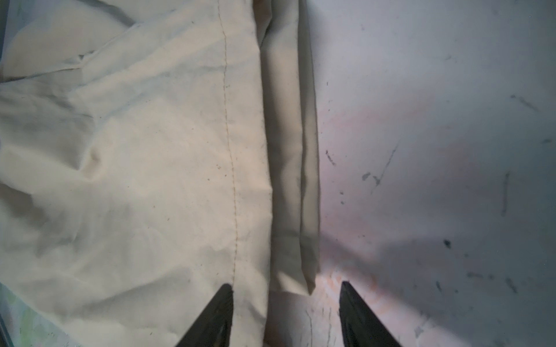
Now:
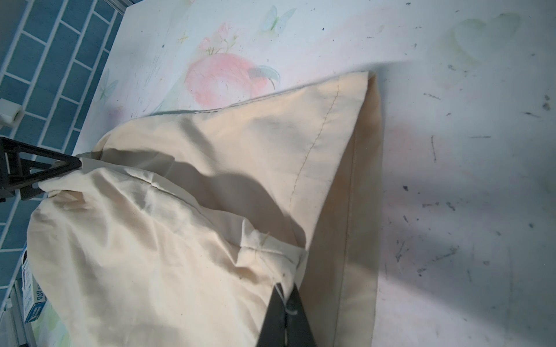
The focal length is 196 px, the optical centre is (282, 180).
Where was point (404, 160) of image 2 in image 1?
[454, 202]
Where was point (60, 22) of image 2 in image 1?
out of view
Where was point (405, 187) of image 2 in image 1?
[446, 243]
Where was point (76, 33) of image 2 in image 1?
out of view
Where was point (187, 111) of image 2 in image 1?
hidden
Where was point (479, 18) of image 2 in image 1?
out of view
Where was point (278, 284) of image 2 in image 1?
moved
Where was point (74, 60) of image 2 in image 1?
out of view
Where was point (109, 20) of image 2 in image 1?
out of view
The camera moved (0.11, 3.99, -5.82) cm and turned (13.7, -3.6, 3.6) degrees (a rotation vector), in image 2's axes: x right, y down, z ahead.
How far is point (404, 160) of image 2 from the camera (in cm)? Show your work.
Same point in image 1: (454, 202)
Lens distortion: small
With the camera's turn undone = (454, 202) rotated by (-13.7, 3.6, -3.6) degrees = (490, 242)
Shift in x = 490 - 404 = 86 px
Pixels from centre = 490 - 282 = 208 px
Depth = (focal length * move right - pixels from centre * move ahead) / shift = (196 * 0.11 - 208 * (-5.82)) / 86 = (21.56 - (-1210.56)) / 86 = 1232.12 / 86 = 14.3 cm
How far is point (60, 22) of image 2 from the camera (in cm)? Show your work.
Same point in image 1: out of view, so can't triangulate
Depth ~ 45.9 cm
